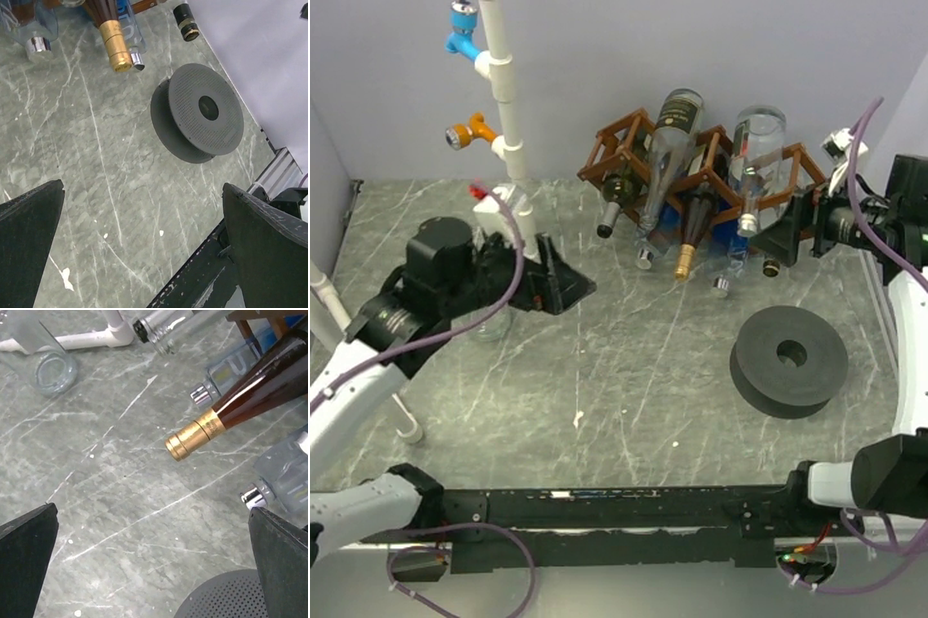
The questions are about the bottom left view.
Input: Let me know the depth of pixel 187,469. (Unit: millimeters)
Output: 495
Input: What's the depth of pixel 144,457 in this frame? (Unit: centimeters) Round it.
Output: 53
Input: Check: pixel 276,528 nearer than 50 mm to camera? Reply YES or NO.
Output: NO.
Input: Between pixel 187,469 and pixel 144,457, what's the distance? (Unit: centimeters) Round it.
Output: 7
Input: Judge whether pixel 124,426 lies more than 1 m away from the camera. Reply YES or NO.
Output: NO.
